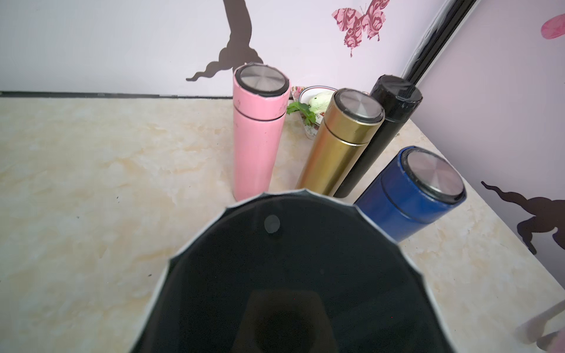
The surface at (497, 171) sits 54.2 centimetres from the camera.
The surface at (416, 131) lies at roughly 64.1 centimetres from the camera.
In this image, the depth of the surface at (488, 209) is roughly 49.4 centimetres.
Measured point to point, the surface at (416, 131) and the surface at (488, 209) are 26.9 centimetres apart.
The distance between the lens and the surface at (463, 223) is 45.0 centimetres.
The camera's distance to the surface at (449, 184) comes out to 16.9 centimetres.
The camera sees the surface at (61, 264) at a depth of 25.7 centimetres.
In the real scene, the surface at (463, 223) and the surface at (449, 184) are separated by 40.1 centimetres, point to point.
